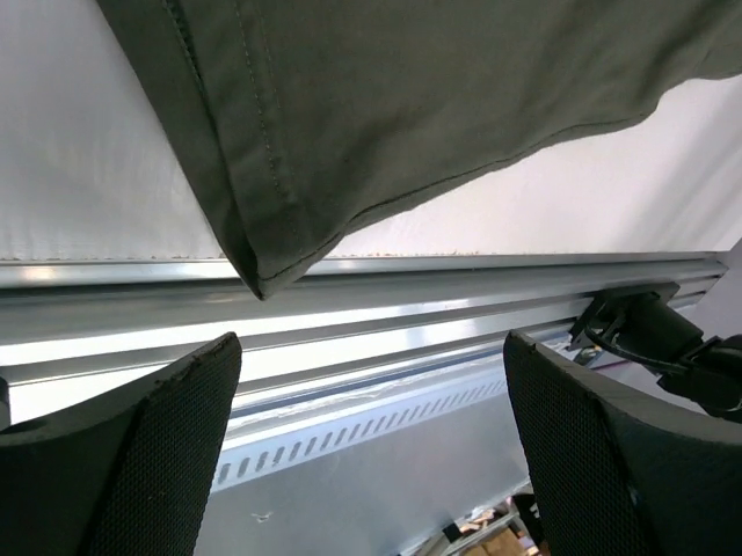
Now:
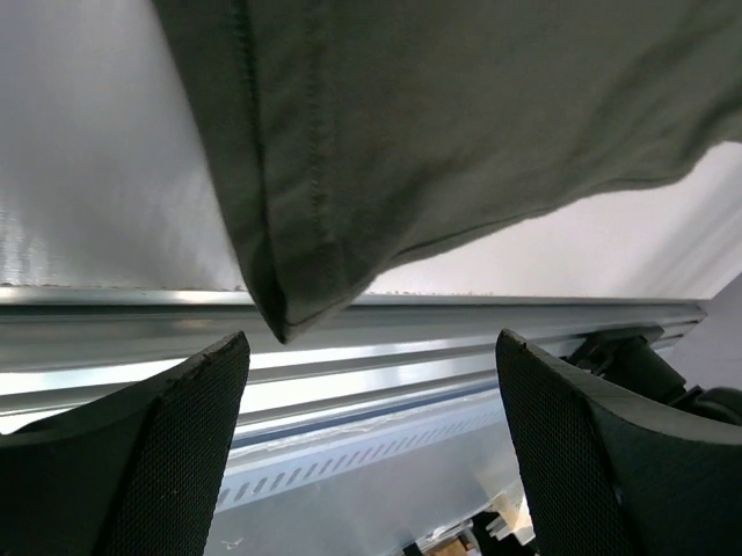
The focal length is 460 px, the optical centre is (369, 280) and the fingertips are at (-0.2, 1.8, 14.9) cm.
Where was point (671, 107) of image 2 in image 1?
[616, 47]
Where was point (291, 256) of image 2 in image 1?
[257, 217]
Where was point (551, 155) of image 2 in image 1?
[501, 106]
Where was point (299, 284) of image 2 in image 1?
[267, 241]
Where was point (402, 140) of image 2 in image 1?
[346, 101]
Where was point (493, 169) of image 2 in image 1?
[443, 123]
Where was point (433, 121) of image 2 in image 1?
[373, 80]
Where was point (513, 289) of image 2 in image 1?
[502, 247]
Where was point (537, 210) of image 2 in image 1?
[497, 161]
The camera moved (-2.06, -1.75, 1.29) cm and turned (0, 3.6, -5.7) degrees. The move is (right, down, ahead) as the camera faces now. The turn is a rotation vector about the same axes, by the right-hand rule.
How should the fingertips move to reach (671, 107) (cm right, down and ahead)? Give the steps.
In image 1: (616, 47)
Lens distortion: small
Corrected for the turn = (616, 47) rotated by (0, -3.6, 5.7) degrees = (601, 78)
Parallax in x = 601 − 671 = -70 px
Pixels from centre = 601 − 369 = 232 px
Depth = (focal length × move right − pixels from centre × move ahead) ÷ parallax = (460 × (-2.06) − 232 × 1.29) ÷ (-70) = (-947.6 − 299.28) ÷ (-70) = -1246.88 ÷ (-70) = 17.8 cm
Right of the camera ≈ 11.9 cm
Down from the camera ≈ -6.9 cm
From the fingertips = (right, down, depth) − fingertips = (11.9, -6.9, 17.8) − (-0.2, 1.8, 14.9) = (12.1, -8.7, 2.9) cm
Is that point where the fingertips would close? no
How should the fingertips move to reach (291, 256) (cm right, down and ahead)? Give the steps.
In image 1: (257, 217)
Lens distortion: small
Corrected for the turn = (257, 217) rotated by (0, -3.6, 5.7) degrees = (233, 203)
Parallax in x = 233 − 291 = -58 px
Pixels from centre = 233 − 369 = -136 px
Depth = (focal length × move right − pixels from centre × move ahead) ÷ parallax = (460 × (-2.06) − (-136) × 1.29) ÷ (-58) = (-947.6 − (-175.44)) ÷ (-58) = -772.16 ÷ (-58) = 13.3 cm
Right of the camera = (x − centre x) × depth ÷ focal length = (291 − 369) × 13.3 ÷ 460 = -2.3 cm
Down from the camera = (y − centre y) × depth ÷ focal length = (256 − 280) × 13.3 ÷ 460 = -0.7 cm
From the fingertips = (right, down, depth) − fingertips = (-2.3, -0.7, 13.3) − (-0.2, 1.8, 14.9) = (-2.1, -2.5, -1.6) cm
Is that point where the fingertips would close? no
